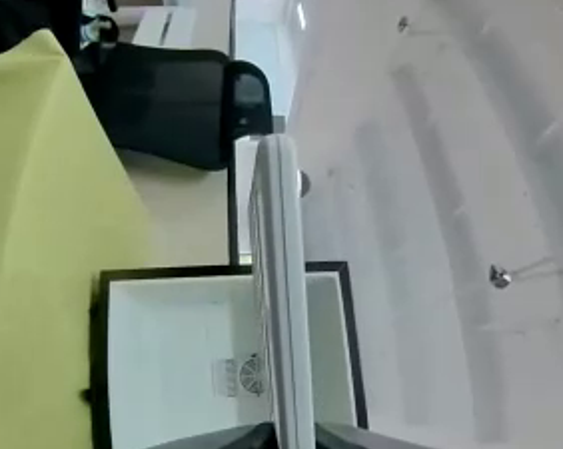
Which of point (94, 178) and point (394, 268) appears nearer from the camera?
point (94, 178)

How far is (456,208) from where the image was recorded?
127.53 inches

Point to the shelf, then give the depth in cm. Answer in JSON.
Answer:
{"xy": [284, 364], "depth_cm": 8.1}

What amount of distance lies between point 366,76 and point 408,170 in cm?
155.0

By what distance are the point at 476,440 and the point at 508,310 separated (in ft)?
5.346

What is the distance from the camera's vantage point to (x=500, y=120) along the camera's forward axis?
8.852ft

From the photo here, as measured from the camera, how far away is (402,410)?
335.0 centimetres

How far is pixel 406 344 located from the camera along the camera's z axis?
136.90 inches

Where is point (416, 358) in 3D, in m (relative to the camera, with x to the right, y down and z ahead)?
(1.717, 1.655, 3.342)

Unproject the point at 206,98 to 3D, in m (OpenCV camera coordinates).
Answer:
(-0.273, -0.468, 1.082)

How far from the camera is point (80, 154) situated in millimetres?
506

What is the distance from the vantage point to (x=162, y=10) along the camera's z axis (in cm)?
126.1

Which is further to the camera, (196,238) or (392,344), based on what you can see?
(392,344)

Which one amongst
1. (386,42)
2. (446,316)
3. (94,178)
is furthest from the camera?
(386,42)

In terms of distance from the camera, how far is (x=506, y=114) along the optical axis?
2.628 meters

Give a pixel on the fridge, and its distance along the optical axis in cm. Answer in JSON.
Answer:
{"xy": [190, 356], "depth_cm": 67.2}

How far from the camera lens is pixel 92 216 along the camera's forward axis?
0.549m

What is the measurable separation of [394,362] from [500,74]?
3.652 m

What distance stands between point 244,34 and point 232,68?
14.181 ft
